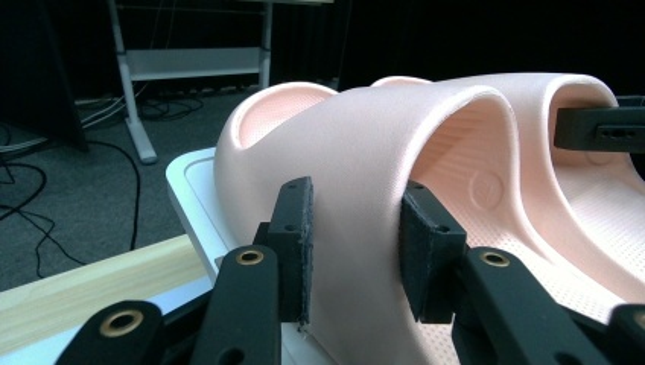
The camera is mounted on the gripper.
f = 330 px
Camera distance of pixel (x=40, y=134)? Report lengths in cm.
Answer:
Pixel (x=40, y=134) sits about 136.9 cm away.
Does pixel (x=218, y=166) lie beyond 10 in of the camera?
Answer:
no
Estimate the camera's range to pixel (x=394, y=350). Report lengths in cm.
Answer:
The depth is 9.6 cm.
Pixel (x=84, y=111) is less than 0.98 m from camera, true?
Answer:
no
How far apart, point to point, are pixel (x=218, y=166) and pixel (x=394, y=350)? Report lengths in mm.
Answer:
The distance is about 111 mm.
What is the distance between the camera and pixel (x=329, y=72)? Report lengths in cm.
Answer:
It's about 259.5 cm away.
